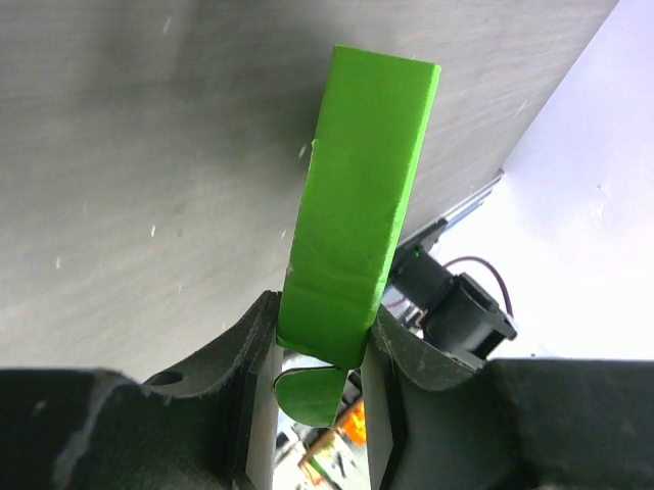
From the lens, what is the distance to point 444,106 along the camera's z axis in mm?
297

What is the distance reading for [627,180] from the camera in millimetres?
575

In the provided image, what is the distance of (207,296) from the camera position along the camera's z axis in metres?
0.23

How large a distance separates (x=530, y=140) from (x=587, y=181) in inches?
4.11

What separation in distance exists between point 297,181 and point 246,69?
0.267 feet

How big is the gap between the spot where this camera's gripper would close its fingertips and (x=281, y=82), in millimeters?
85

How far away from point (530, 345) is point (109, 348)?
827 millimetres

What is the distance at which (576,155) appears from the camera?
602mm

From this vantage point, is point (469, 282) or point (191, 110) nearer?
point (191, 110)

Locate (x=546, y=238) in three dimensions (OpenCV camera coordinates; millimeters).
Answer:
(380, -15, 695)

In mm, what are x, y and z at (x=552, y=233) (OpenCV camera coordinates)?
(385, -24, 684)

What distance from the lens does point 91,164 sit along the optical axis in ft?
0.40

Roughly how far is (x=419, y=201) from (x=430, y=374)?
36.7 centimetres

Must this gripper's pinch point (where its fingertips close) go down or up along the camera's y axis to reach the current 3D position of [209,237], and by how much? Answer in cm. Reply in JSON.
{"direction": "up", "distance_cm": 2.3}

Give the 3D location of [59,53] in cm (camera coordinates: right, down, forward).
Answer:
(-6.4, -4.6, 9.5)

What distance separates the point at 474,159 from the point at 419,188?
0.434 ft

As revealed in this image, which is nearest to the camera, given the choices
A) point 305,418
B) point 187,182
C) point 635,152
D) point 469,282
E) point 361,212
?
point 361,212

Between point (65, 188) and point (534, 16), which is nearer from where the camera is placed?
point (65, 188)

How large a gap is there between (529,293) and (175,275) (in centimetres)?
73.9

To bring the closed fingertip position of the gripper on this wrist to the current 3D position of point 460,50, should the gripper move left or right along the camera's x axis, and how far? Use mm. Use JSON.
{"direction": "right", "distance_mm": 88}

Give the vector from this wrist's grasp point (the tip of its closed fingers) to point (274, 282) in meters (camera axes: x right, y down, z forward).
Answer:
(-0.035, 0.007, 0.135)

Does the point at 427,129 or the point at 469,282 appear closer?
the point at 427,129

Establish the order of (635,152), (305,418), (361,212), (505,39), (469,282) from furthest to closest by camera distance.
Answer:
(635,152) > (469,282) > (505,39) > (305,418) > (361,212)

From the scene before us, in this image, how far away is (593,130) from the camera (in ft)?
1.88

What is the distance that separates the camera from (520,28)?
305 millimetres

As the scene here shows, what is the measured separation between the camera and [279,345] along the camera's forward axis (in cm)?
11.8

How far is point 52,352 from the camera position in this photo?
0.16 meters
